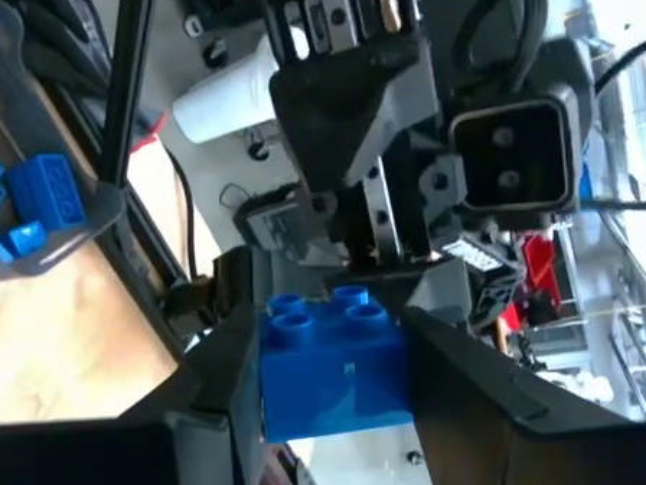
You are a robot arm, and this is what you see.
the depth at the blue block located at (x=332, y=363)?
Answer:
Approx. 3.7 inches
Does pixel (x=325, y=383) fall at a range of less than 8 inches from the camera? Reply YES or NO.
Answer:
YES
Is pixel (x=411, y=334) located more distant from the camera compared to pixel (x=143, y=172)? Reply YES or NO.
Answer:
NO
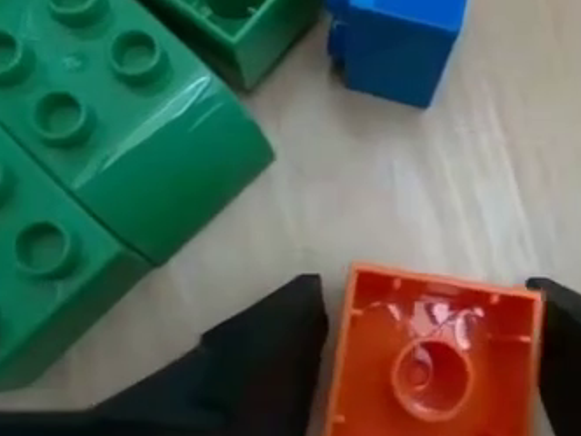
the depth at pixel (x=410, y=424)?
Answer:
Approx. 3.4 inches
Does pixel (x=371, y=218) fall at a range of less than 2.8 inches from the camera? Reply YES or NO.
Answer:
NO
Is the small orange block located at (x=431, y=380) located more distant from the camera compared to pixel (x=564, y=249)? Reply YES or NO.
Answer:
NO
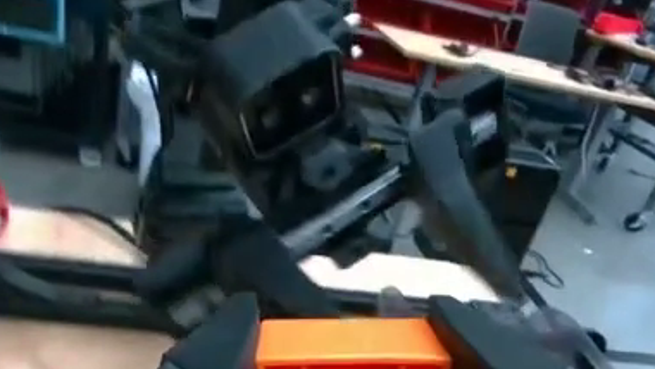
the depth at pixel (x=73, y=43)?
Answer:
Approx. 92.8 inches
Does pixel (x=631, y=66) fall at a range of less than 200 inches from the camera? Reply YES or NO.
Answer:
YES
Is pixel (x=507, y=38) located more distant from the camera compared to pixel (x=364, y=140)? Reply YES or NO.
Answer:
YES
